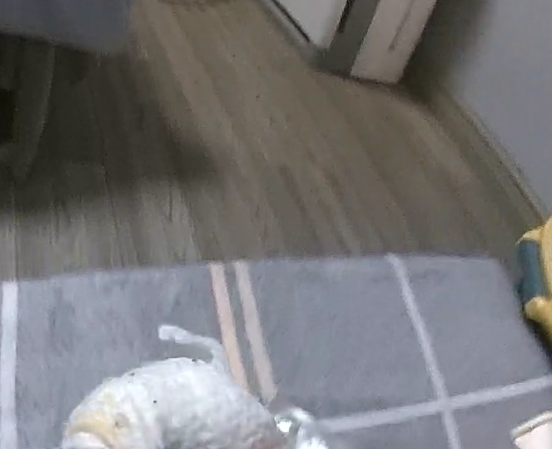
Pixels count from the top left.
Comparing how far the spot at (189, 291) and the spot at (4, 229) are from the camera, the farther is the spot at (4, 229).
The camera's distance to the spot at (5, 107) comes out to 688 millimeters.
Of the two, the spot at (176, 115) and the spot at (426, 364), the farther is the spot at (176, 115).
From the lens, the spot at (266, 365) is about 267 millimeters away.
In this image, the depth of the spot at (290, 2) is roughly 1113 millimeters.
